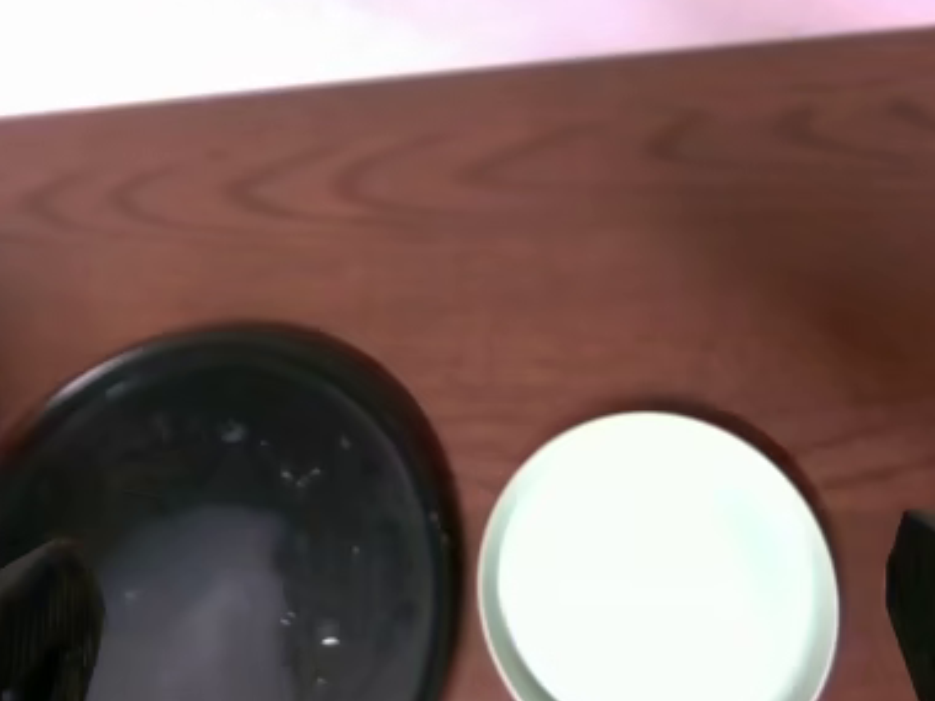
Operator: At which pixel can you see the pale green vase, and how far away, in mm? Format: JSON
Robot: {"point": null, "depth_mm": null}
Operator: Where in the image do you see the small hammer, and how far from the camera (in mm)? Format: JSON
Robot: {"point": null, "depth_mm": null}
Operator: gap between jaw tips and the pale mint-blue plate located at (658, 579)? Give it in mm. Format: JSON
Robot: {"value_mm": 383}
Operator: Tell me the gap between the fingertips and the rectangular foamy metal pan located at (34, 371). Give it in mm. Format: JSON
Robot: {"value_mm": null}
